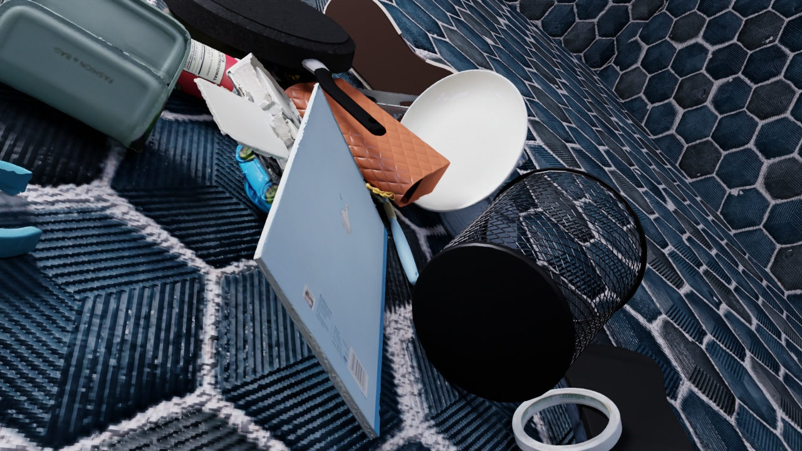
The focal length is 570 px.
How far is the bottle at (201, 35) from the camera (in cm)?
63.4
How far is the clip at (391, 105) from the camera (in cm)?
78.9
